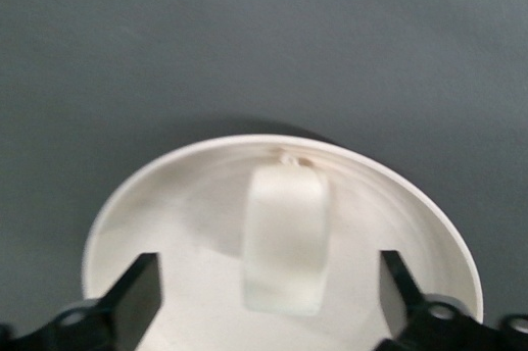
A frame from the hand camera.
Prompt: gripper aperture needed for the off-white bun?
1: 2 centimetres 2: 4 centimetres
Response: 2

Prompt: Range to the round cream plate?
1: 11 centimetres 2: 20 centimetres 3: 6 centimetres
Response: 2

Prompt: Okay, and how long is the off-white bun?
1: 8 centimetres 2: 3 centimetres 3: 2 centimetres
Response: 1

